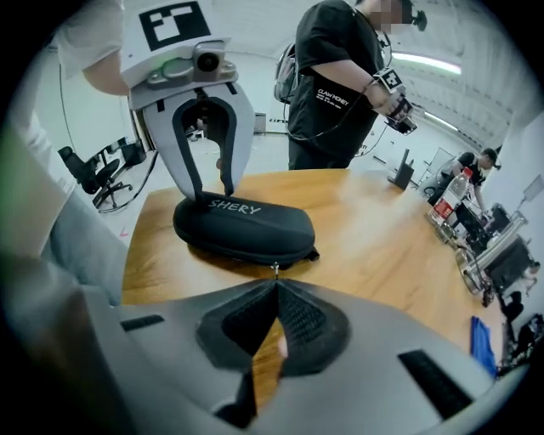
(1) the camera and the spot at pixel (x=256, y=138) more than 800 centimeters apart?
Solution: No.
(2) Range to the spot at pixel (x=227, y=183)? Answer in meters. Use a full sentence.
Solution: From the lens, the spot at pixel (x=227, y=183) is about 0.105 meters away.
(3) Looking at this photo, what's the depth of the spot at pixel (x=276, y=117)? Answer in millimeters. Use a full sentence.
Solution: In camera coordinates, the spot at pixel (x=276, y=117) has a depth of 3755 millimeters.
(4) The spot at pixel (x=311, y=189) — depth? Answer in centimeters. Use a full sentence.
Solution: Relative to the camera, the spot at pixel (x=311, y=189) sits at a depth of 27.1 centimeters.
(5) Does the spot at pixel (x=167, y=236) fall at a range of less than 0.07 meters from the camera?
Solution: No.
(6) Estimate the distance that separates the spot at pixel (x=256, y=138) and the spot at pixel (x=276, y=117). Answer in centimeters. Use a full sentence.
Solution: The estimated distance from the spot at pixel (x=276, y=117) to the spot at pixel (x=256, y=138) is 126.7 centimeters.
